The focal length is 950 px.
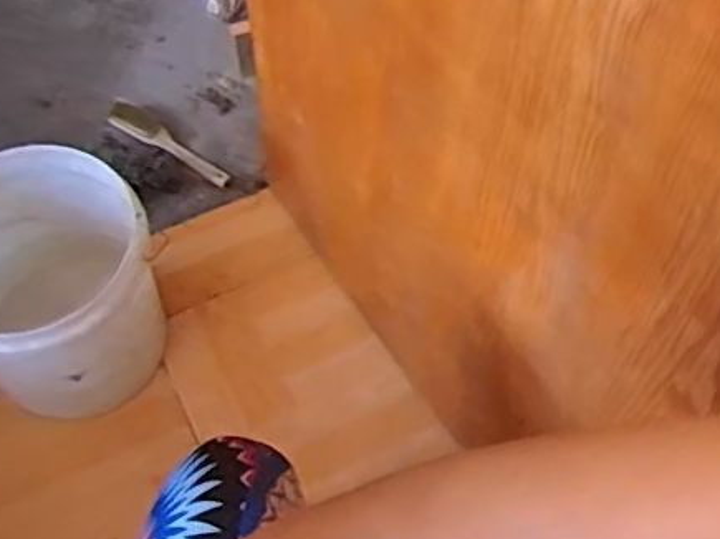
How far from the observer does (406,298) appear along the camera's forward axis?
3.438ft

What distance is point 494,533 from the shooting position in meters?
0.313

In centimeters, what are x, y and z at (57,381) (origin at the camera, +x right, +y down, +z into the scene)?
(-33.4, 12.3, 103.3)

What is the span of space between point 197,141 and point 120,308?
456 millimetres

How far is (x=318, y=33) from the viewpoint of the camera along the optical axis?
0.907 meters

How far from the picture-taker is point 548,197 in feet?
2.247

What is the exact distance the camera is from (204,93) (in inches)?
55.54

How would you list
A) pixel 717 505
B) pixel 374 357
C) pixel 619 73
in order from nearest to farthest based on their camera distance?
pixel 717 505 < pixel 619 73 < pixel 374 357

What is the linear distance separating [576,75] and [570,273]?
172mm

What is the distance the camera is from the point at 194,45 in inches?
60.20

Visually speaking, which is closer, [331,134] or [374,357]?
[331,134]

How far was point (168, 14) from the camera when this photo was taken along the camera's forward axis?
1530 millimetres

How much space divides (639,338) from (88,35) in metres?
1.156

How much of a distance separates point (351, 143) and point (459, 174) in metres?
0.200

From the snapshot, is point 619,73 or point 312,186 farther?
point 312,186

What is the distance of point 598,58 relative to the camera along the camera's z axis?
0.557 m

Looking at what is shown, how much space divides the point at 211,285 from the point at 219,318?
4.7cm

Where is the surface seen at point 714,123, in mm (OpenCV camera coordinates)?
(184, -76, 498)

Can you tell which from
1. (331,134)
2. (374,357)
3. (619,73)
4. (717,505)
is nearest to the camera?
(717,505)

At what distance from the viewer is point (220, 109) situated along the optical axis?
1.418 metres

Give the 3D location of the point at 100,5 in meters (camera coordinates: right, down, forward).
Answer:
(-0.428, -0.435, 1.547)

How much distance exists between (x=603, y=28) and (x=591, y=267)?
19.0 cm

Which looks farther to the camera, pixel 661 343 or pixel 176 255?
pixel 176 255
